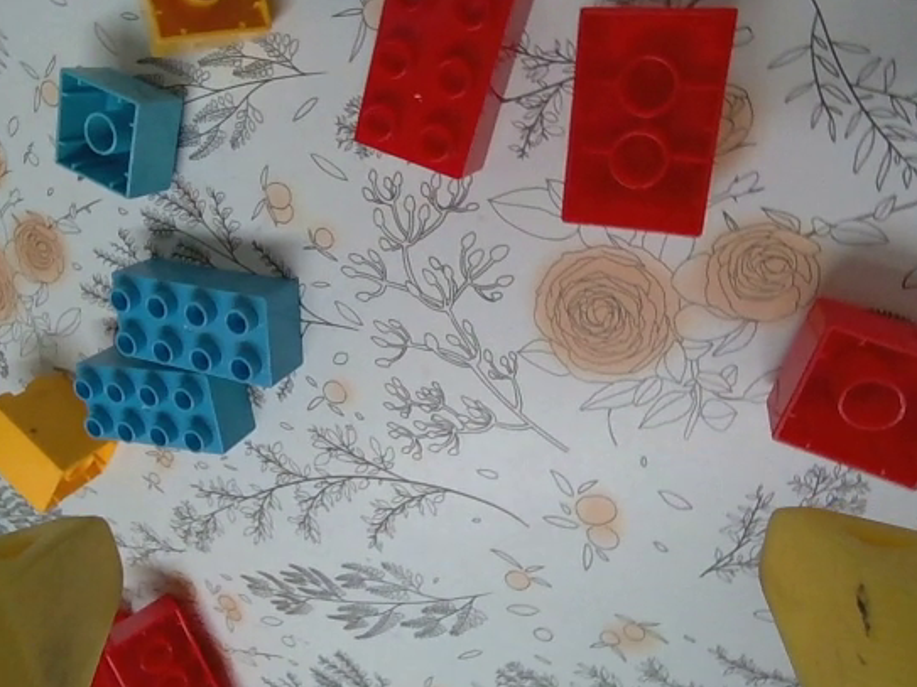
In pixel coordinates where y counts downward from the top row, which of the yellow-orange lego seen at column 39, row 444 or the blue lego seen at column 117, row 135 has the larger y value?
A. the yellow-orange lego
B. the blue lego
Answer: A.
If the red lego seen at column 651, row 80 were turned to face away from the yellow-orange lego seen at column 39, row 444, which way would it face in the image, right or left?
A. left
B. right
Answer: B.
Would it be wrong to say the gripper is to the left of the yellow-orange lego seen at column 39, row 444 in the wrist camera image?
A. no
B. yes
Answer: B.
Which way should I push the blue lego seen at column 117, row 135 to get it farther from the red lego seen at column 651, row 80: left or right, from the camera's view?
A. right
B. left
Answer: B.
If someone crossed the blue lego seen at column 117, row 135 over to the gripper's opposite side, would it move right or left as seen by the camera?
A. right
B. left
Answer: A.
